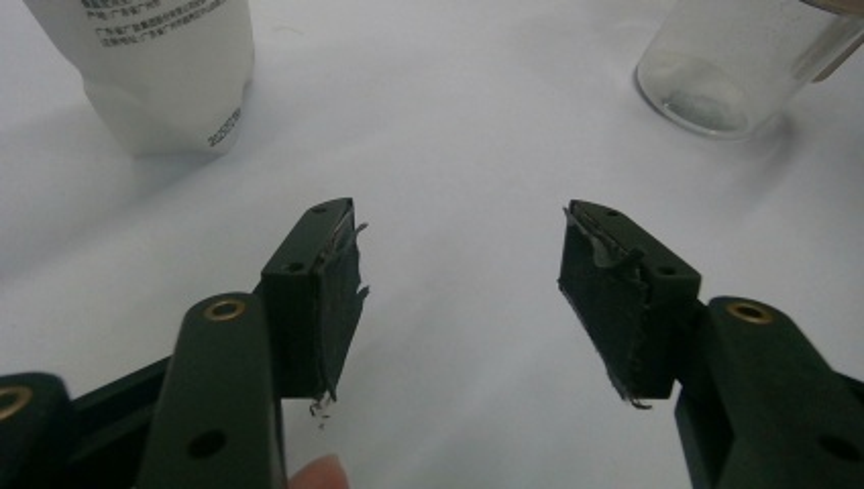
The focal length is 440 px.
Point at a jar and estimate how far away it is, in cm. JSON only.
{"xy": [734, 62], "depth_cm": 21.6}
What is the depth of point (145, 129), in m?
0.154
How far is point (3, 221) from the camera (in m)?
0.143
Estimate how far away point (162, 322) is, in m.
0.135
